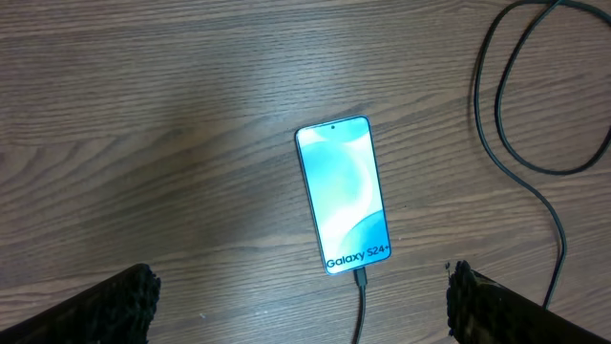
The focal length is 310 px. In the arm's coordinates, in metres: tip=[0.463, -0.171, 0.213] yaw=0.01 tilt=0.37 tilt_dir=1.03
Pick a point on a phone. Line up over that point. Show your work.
Phone: at (334, 142)
Where the gripper would land: (260, 176)
Error right in the picture ≈ 0.070 m
Error up in the picture ≈ 0.033 m
Picture right, in the arm's axes = (cos(yaw), sin(yaw)) = (cos(0.01), sin(0.01)) = (1.000, 0.010)
Picture up, in the arm's axes = (-sin(yaw), cos(yaw)) = (-0.010, 1.000)
Move = error right × picture right + error up × picture up = 0.070 × (1.000, 0.010) + 0.033 × (-0.010, 1.000) = (0.070, 0.034) m
Target = tip + move = (0.463, -0.171) + (0.070, 0.034) = (0.533, -0.137) m
Distance to move = √(0.070² + 0.034²) = 0.078 m
Already lined up (within 0.02 m)? 0.078 ≥ 0.02, so no
